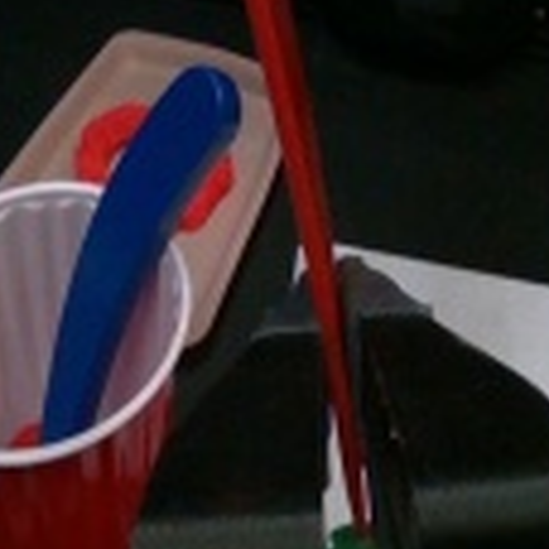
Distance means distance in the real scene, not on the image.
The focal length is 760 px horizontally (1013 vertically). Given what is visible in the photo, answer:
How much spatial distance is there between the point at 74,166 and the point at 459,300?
25.1 cm

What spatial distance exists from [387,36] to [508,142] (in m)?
0.117

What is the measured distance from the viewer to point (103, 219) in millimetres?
279

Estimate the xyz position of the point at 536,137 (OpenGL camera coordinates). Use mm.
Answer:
(197, 77, -553)

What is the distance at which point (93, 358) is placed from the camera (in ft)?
0.947

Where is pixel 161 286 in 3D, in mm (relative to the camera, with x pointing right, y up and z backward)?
(-42, -3, -287)

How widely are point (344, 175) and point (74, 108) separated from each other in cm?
19.4

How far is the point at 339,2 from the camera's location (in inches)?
24.93

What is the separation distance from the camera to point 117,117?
51.3cm

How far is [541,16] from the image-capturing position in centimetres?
65.1

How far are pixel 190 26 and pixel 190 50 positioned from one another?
0.041 meters

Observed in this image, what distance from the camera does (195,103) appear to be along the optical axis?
25.3cm

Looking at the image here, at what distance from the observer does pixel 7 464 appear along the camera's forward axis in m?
0.226

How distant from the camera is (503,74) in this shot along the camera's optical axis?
0.606 m

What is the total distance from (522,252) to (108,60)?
328mm

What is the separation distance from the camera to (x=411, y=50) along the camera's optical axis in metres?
0.591

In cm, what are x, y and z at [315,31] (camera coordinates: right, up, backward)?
(3.5, 15.6, -63.4)

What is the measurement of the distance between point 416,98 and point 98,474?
0.401 metres
